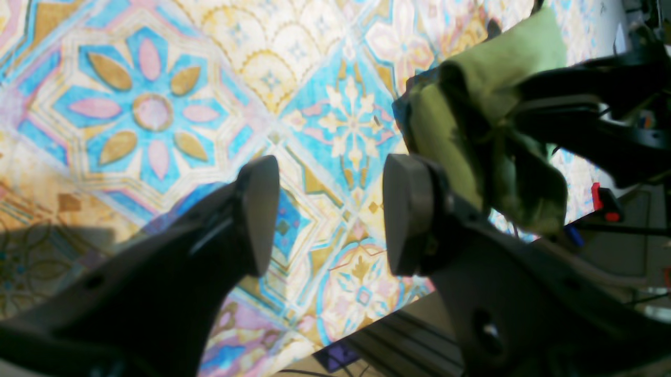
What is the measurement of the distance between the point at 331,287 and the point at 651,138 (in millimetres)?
235

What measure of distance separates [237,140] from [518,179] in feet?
0.774

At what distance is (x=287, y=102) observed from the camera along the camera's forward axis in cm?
17.7

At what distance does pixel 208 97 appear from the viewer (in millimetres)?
149

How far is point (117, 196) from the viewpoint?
128mm

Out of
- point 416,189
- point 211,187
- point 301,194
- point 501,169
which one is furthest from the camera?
point 501,169

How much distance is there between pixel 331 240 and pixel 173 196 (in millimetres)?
102

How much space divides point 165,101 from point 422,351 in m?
0.335

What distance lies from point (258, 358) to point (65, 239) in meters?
0.117

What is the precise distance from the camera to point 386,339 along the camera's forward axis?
35.4 centimetres

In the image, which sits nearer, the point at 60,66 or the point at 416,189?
the point at 416,189

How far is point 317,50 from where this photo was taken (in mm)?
189

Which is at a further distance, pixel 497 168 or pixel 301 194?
pixel 497 168

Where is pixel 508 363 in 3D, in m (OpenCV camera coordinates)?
(0.038, 0.038, 0.063)

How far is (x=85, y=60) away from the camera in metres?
0.119

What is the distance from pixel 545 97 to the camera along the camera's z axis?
0.214m

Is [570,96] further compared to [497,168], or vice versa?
[497,168]

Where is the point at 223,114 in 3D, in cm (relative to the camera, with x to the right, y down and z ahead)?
(-6.4, -4.2, 15.4)

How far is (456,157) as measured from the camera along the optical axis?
23.9 centimetres

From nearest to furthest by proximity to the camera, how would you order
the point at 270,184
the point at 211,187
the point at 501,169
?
the point at 270,184 → the point at 211,187 → the point at 501,169

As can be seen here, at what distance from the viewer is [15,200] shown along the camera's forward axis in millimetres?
108

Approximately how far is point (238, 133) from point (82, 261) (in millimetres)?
91

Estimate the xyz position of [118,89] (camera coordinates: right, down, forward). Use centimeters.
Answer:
(-9.9, -4.6, 12.6)
